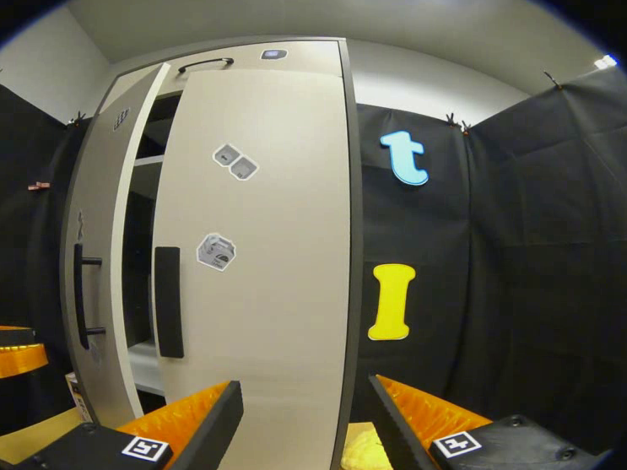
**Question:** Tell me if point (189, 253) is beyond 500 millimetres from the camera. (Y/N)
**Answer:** N

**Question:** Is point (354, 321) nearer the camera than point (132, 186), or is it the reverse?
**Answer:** point (354, 321)

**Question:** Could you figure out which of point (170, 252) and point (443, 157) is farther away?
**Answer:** point (443, 157)

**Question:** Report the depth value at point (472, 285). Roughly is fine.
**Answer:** 933 millimetres

